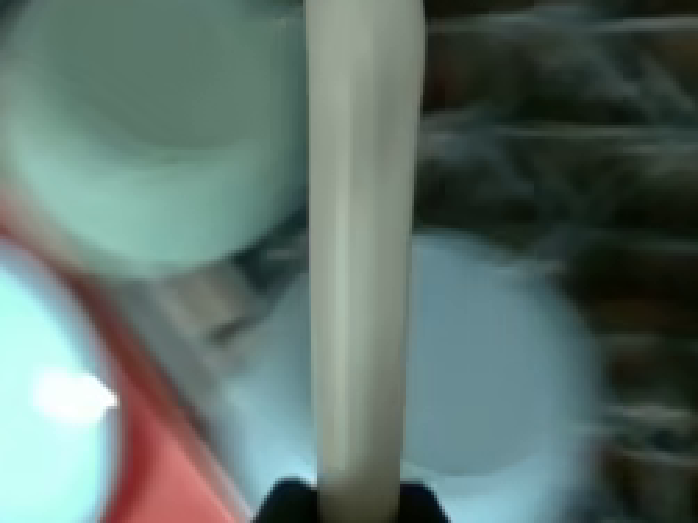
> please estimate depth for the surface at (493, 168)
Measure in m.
Approximately 0.340 metres.
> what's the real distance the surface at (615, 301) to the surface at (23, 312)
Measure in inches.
My estimate is 11.8 inches.
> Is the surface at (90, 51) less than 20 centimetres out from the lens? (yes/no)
no
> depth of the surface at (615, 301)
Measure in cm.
Its depth is about 33.2 centimetres.
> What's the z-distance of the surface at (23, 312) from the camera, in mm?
The surface at (23, 312) sits about 470 millimetres away.
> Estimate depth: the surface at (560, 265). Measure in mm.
337 millimetres.
